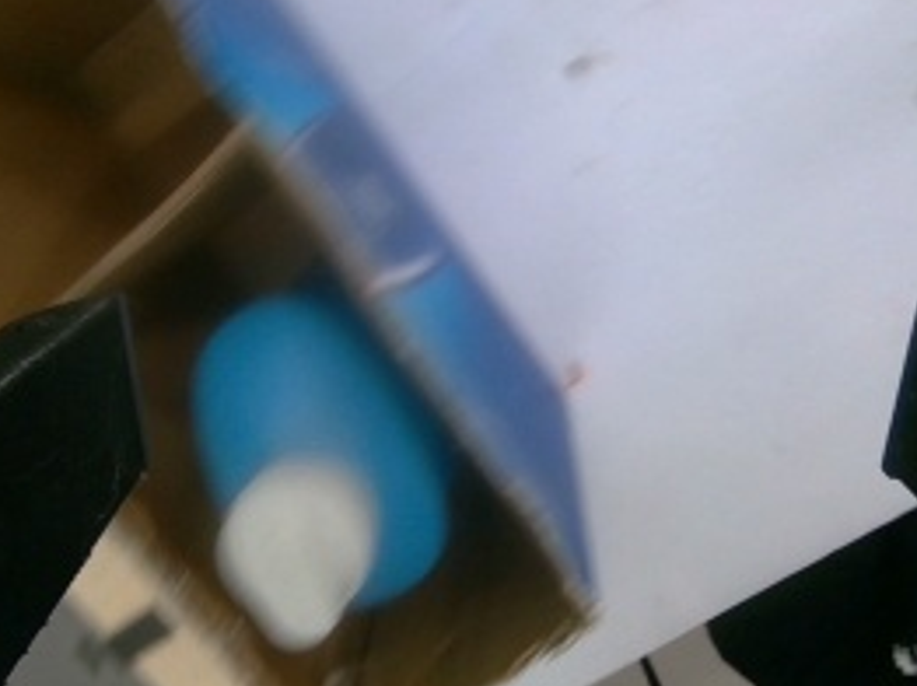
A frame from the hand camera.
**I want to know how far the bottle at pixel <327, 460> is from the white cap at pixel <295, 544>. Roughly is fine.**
1 inch

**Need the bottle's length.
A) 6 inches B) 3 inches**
B

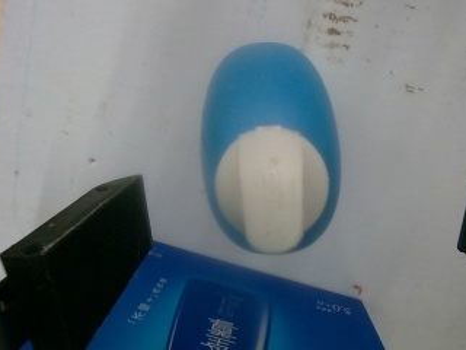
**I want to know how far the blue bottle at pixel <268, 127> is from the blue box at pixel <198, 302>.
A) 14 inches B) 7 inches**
B

